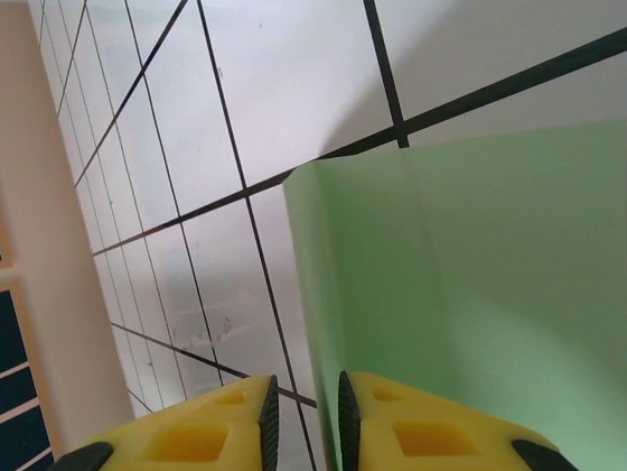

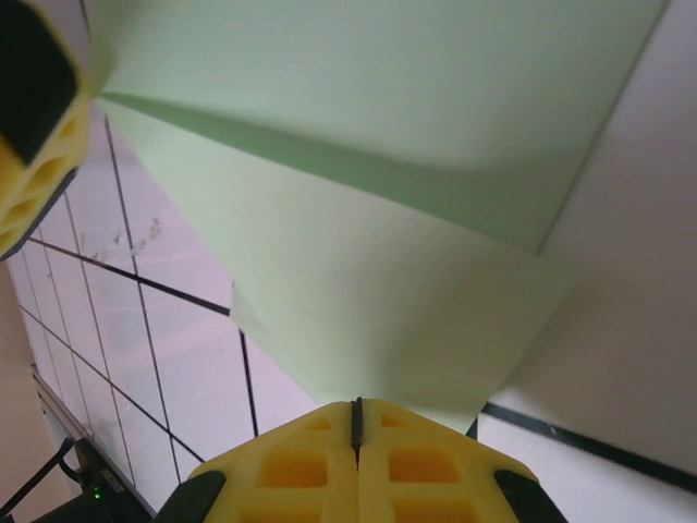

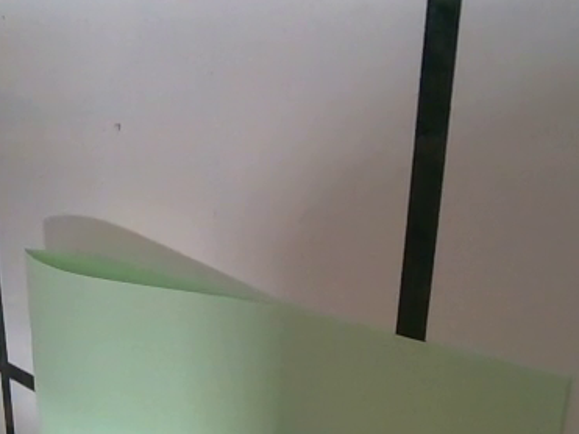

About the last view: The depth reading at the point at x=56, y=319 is 12.3 centimeters.
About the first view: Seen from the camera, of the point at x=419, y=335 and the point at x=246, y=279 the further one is the point at x=246, y=279.
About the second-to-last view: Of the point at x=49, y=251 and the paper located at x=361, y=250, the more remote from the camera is the point at x=49, y=251.
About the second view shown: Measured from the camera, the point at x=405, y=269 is 11.0 centimeters away.
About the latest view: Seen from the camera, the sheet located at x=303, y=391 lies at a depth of 8.7 centimeters.
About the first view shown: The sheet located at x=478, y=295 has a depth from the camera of 11.1 centimeters.
